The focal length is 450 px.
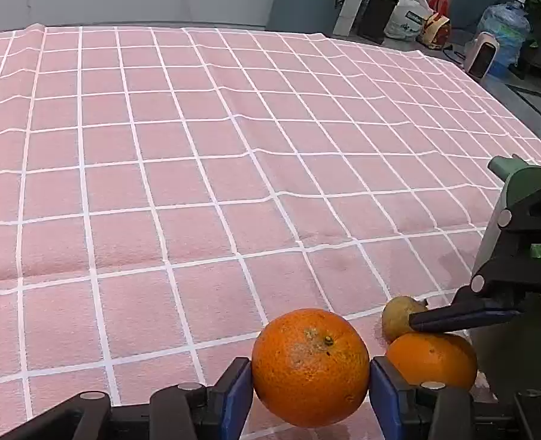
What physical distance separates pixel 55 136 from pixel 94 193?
71mm

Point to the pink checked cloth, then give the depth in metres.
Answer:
(134, 173), 0.276 metres

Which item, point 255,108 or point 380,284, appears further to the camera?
point 255,108

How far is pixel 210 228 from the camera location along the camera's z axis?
0.256 meters

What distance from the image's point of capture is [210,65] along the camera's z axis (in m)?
0.410

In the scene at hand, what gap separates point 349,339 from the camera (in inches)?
5.79

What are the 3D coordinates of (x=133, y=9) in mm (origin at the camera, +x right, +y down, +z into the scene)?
(-508, -766, 1446)

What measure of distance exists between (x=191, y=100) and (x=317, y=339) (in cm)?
26.7

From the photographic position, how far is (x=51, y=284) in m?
0.203

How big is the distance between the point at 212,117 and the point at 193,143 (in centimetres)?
4.3

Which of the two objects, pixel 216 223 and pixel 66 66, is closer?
pixel 216 223

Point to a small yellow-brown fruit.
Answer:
(401, 317)

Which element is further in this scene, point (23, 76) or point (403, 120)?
point (403, 120)

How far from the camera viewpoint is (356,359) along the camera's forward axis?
5.64 inches

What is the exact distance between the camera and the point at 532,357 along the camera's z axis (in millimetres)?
167

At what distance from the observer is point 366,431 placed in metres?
0.185

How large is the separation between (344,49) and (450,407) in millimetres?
527

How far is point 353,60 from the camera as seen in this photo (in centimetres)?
51.7

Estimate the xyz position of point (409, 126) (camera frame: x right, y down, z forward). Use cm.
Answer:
(13.5, -9.4, 42.2)
